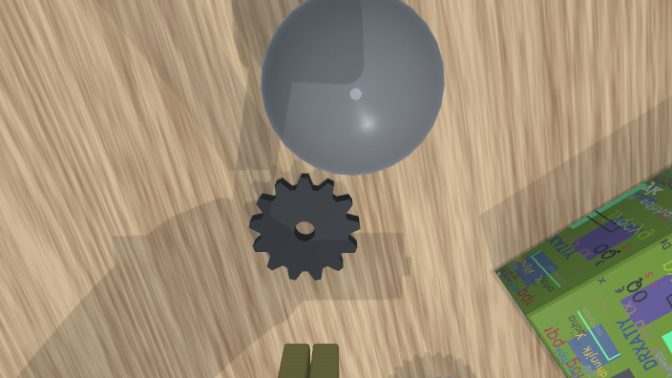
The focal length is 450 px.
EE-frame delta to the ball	1.1 centimeters to the right, then 8.0 centimeters up, then 0.6 centimeters forward
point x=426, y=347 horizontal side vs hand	Right
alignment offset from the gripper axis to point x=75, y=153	9.8 centimeters to the left, then 4.9 centimeters up
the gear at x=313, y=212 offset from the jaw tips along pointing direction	5.6 centimeters
